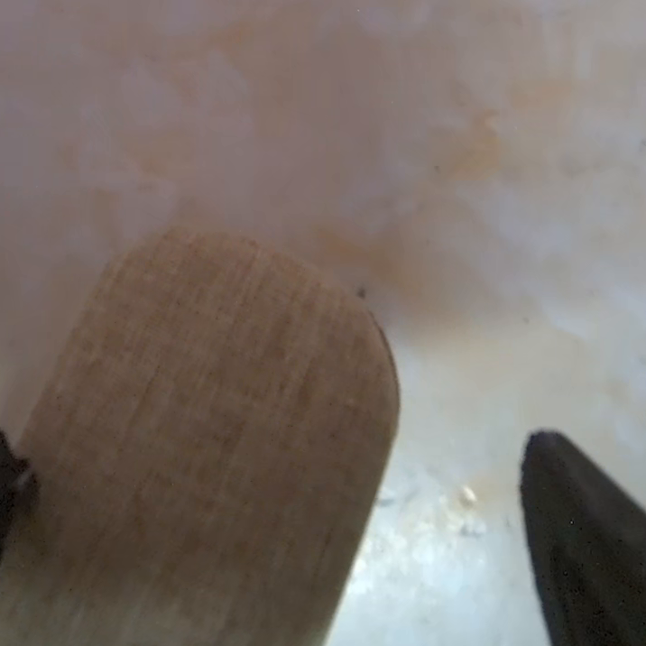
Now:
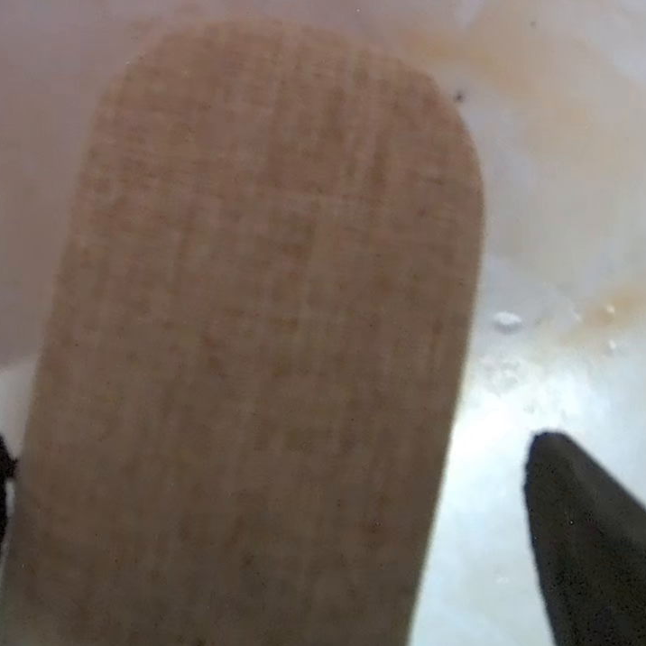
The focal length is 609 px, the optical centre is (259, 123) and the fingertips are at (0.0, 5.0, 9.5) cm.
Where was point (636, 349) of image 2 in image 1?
[488, 535]
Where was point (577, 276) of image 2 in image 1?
[445, 462]
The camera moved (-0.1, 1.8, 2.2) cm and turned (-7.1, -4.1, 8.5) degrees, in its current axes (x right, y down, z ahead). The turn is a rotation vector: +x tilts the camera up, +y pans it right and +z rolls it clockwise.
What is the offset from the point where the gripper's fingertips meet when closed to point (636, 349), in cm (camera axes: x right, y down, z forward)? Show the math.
Same point in image 1: (488, 535)
Lens distortion: small
With the camera's turn undone = (488, 535) rotated by (7.1, 4.1, -8.5) degrees = (573, 405)
Parallax in x = 573 - 636 = -63 px
Pixels from centre = 573 - 259 = 314 px
Depth = (focal length * move right - pixels from centre * move ahead) / parallax = (609 * (-0.1) - 314 * 2.2) / (-63) = (-60.9 - 690.8) / (-63) = -751.7 / (-63) = 11.9 cm
Right of the camera ~ 7.4 cm
Down from the camera ~ 4.1 cm
Offset = (right, down, depth) - fingertips = (7.4, 4.1, 11.9) - (0.0, 5.0, 9.5) = (7.4, -0.9, 2.4) cm
If I closed now, would that point be between the fingertips? no
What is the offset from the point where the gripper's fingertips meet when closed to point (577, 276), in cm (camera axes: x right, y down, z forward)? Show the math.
Same point in image 1: (445, 462)
Lens distortion: small, but non-square pixels can throw off triangulation
Estimated depth ~ 11.3 cm
Right of the camera = (x - centre x) * depth / focal length = (577 - 259) * 11.3 / 609 = 5.9 cm
Down from the camera = (y - centre y) * depth / focal length = (276 - 123) * 11.3 / 609 = 2.8 cm
Offset = (right, down, depth) - fingertips = (5.9, 2.8, 11.3) - (0.0, 5.0, 9.5) = (5.9, -2.2, 1.8) cm
If I closed now, would that point be between the fingertips? no
